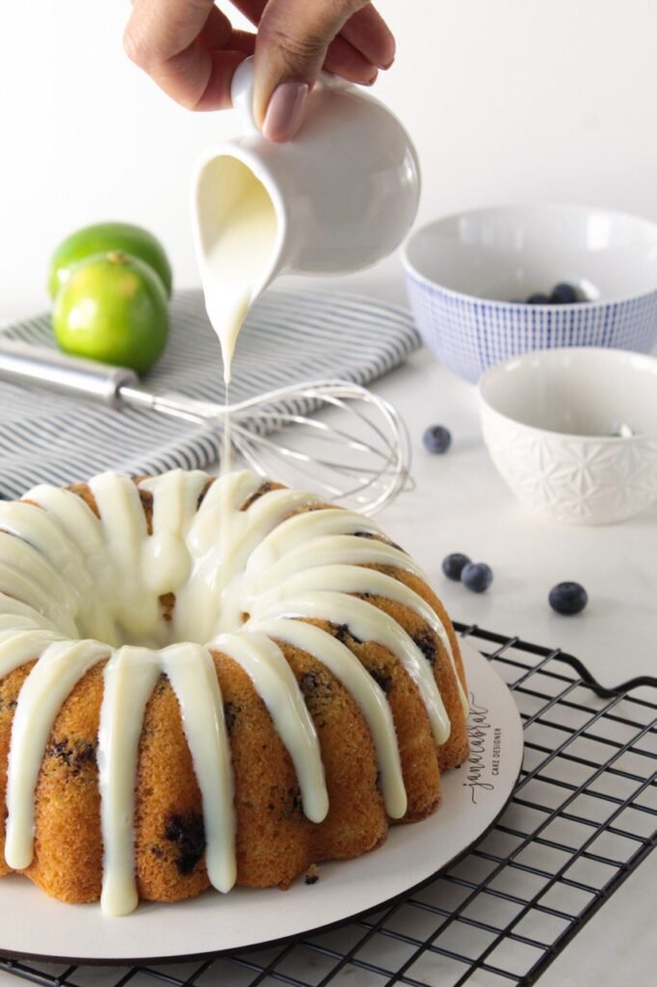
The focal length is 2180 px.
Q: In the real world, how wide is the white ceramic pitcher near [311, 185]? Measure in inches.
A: roughly 3.0 in
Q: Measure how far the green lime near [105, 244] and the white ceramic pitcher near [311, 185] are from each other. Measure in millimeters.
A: They're about 417 mm apart.
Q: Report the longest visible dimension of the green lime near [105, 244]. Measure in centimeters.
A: close to 5.6 cm
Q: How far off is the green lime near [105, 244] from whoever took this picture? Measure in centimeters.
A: Roughly 110.2 cm from the viewpoint.
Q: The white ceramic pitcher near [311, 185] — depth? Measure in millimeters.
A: It's about 700 mm away.
